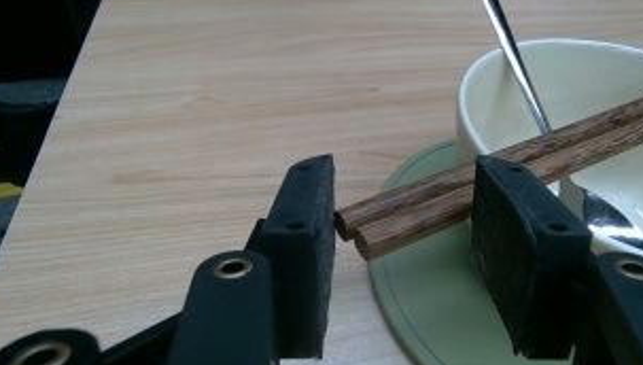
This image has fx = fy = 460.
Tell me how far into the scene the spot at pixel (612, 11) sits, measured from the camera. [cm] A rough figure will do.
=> roughly 38 centimeters
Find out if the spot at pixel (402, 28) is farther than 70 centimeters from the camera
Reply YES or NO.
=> NO
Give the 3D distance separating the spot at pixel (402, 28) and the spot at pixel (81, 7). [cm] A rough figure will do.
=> roughly 94 centimeters
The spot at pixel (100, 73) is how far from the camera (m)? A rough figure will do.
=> roughly 0.28 meters
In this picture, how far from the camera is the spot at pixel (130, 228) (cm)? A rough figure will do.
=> roughly 20 centimeters
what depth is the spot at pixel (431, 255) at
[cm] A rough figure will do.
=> roughly 18 centimeters
